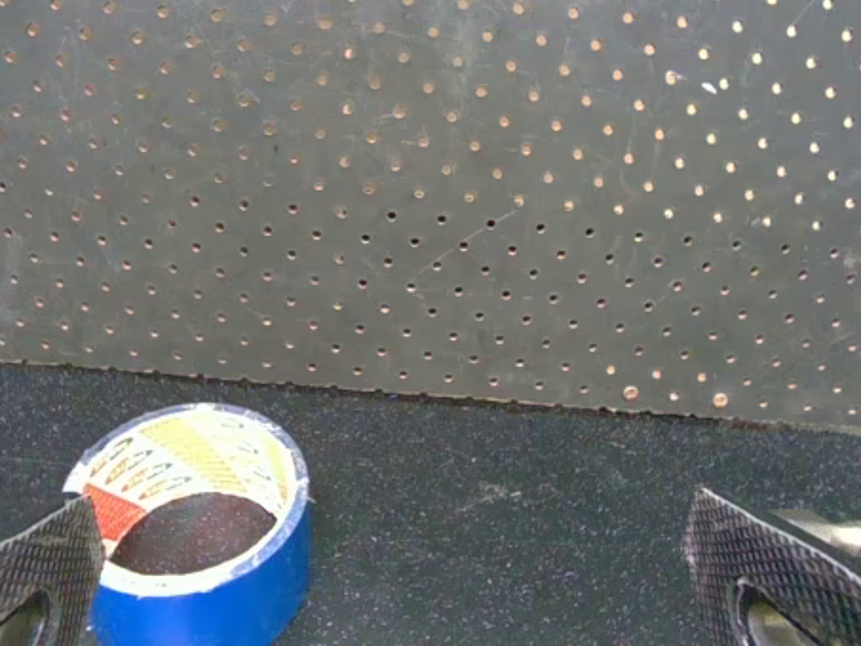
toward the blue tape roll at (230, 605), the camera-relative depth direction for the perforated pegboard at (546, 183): closer
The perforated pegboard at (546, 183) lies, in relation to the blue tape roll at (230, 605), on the right side of it in the image.
